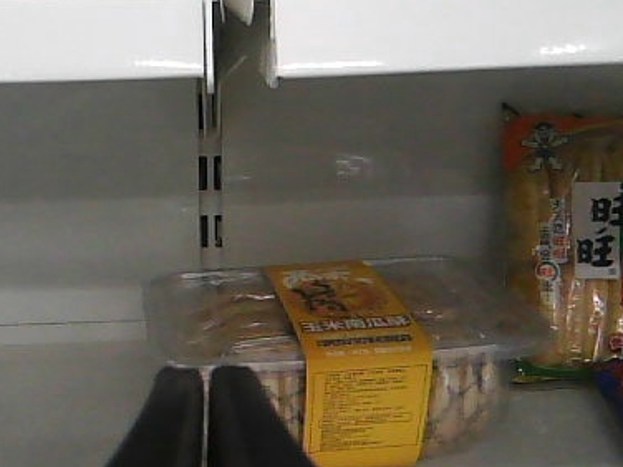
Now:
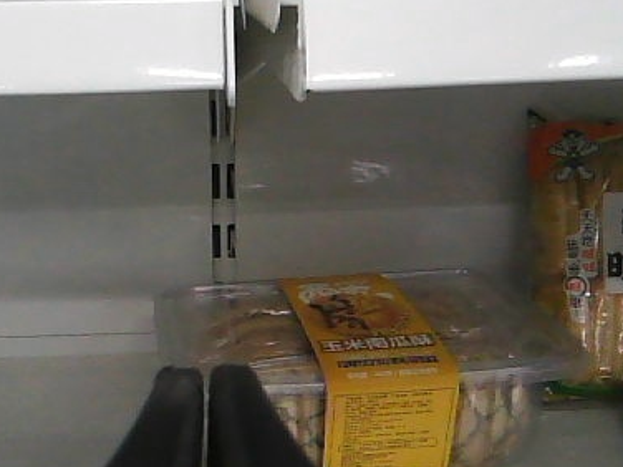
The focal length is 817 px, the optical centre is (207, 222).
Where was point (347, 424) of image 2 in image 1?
[326, 400]
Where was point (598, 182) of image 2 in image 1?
[569, 173]
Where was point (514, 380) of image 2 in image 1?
[485, 357]
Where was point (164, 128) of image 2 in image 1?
[153, 122]
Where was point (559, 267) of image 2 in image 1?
[531, 253]
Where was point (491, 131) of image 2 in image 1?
[467, 124]
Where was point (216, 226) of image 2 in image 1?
[203, 216]
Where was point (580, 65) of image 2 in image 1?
[524, 54]
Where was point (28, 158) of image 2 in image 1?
[22, 151]
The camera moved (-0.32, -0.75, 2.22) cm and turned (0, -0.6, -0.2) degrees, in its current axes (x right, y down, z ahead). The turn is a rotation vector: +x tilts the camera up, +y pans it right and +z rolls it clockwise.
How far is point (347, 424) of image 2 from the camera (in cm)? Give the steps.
Match in image 1: (326, 400)
Lens distortion: small
With the camera's turn undone = (326, 400) rotated by (0, 0.6, 0.2) degrees = (334, 401)
Shift in y = 401 - 424 = -23 px
Pixels from centre = 401 - 222 = 179 px
Depth = (focal length × move down - pixels from centre × move ahead) / shift = (817 × (-0.75) - 179 × 2.22) / (-23) = (-612.75 - 397.38) / (-23) = -1010.13 / (-23) = 43.9 cm
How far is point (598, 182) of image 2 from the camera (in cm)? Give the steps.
Match in image 1: (569, 173)
Lens distortion: small
With the camera's turn undone = (569, 173) rotated by (0, 0.6, 0.2) degrees = (579, 174)
Shift in x = 579 - 598 = -19 px
Pixels from centre = 579 - 207 = 372 px
Depth = (focal length × move right - pixels from centre × move ahead) / shift = (817 × (-0.32) - 372 × 2.22) / (-19) = (-261.44 - 825.84) / (-19) = -1087.28 / (-19) = 57.2 cm
